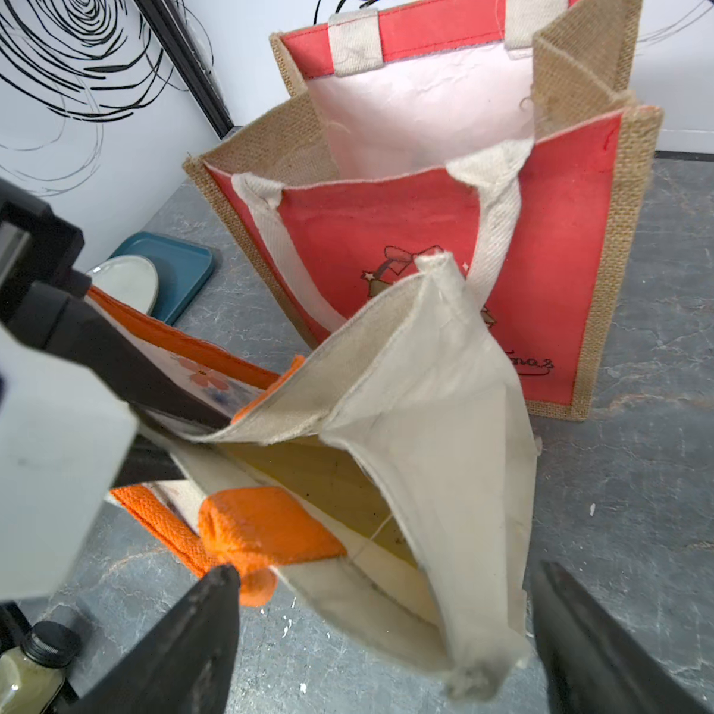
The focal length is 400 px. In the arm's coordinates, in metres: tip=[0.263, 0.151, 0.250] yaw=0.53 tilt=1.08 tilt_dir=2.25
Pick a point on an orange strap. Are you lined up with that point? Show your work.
Orange strap: pixel (261, 534)
Going straight down, the gripper lands at: (473, 627)
Offset right in the image ≈ -0.045 m
Offset up in the image ≈ 0.015 m
Image right, in the arm's axes = (cos(yaw), sin(yaw)) = (cos(0.53), sin(0.53)) = (0.863, 0.506)
Image up, in the arm's axes = (-sin(yaw), cos(yaw)) = (-0.506, 0.863)
Move = offset right × image right + offset up × image up = -0.045 × (0.863, 0.506) + 0.015 × (-0.506, 0.863) = (-0.046, -0.010) m
New position = tip + move = (0.263, 0.151) + (-0.046, -0.010) = (0.217, 0.141) m
Distance to move = √((-0.046)² + (-0.010)²) = 0.047 m
Lined up (within 0.02 m)? 0.047 ≥ 0.02, so no
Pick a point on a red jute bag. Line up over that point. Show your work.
Red jute bag: pixel (451, 120)
Going straight down, the gripper lands at: (473, 627)
Offset right in the image ≈ 0.030 m, ignoring height (the point only appears left of the landing spot because of the viewpoint)
Offset up in the image ≈ 0.308 m
Image right, in the arm's axes = (cos(yaw), sin(yaw)) = (cos(0.53), sin(0.53)) = (0.863, 0.506)
Image up, in the arm's axes = (-sin(yaw), cos(yaw)) = (-0.506, 0.863)
Move = offset right × image right + offset up × image up = 0.030 × (0.863, 0.506) + 0.308 × (-0.506, 0.863) = (-0.130, 0.281) m
New position = tip + move = (0.263, 0.151) + (-0.130, 0.281) = (0.133, 0.432) m
Distance to move = √((-0.130)² + 0.281²) = 0.310 m
Already lined up (within 0.02 m)? 0.310 ≥ 0.02, so no
